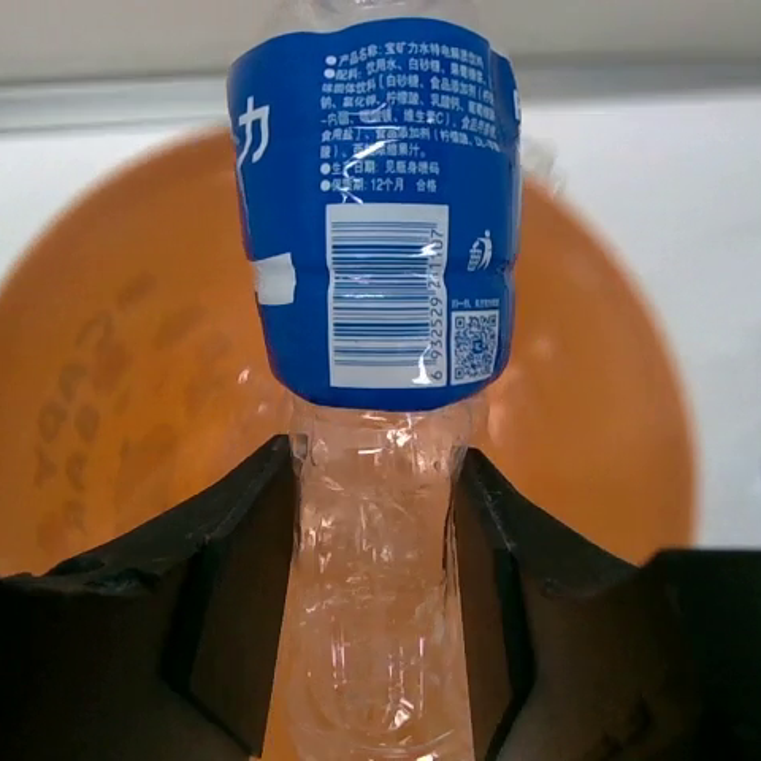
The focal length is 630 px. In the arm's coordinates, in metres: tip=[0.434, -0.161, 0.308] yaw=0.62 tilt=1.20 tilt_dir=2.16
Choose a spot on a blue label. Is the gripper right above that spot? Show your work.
Blue label: at (378, 238)
Going straight down, the gripper lands at: (375, 455)
Offset right in the picture ≈ -0.004 m
Offset up in the picture ≈ 0.027 m
Picture right, in the arm's axes = (cos(yaw), sin(yaw)) = (cos(0.62), sin(0.62)) = (0.814, 0.581)
Picture up, in the arm's axes = (-sin(yaw), cos(yaw)) = (-0.581, 0.814)
Move = offset right · picture right + offset up · picture up = -0.004 · (0.814, 0.581) + 0.027 · (-0.581, 0.814) = (-0.019, 0.020) m
Target = tip + move = (0.434, -0.161) + (-0.019, 0.020) = (0.415, -0.141) m
Length of the move = √((-0.019)² + 0.020²) = 0.028 m
Lined up (within 0.02 m)? 0.028 ≥ 0.02, so no
